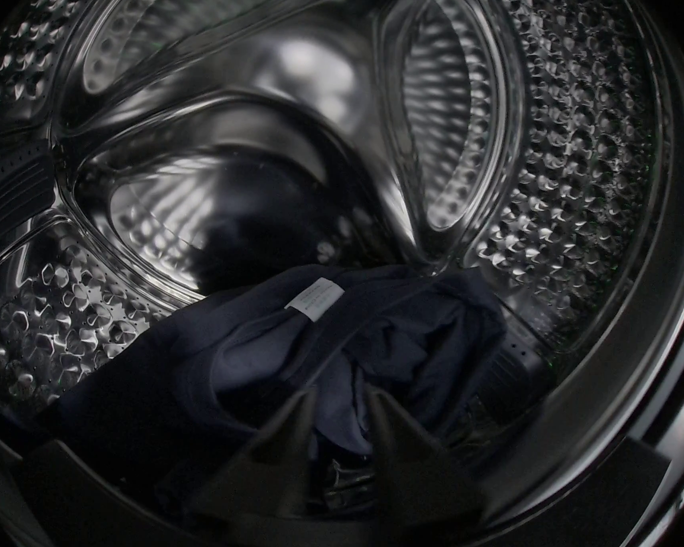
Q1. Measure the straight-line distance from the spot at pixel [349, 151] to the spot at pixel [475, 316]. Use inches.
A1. 6.3 inches

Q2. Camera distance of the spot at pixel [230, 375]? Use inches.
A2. 4.0 inches

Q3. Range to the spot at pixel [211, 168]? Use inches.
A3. 5.5 inches

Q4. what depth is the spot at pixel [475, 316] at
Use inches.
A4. 5.3 inches

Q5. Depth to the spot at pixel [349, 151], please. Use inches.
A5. 6.1 inches

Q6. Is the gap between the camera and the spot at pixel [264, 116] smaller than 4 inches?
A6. no

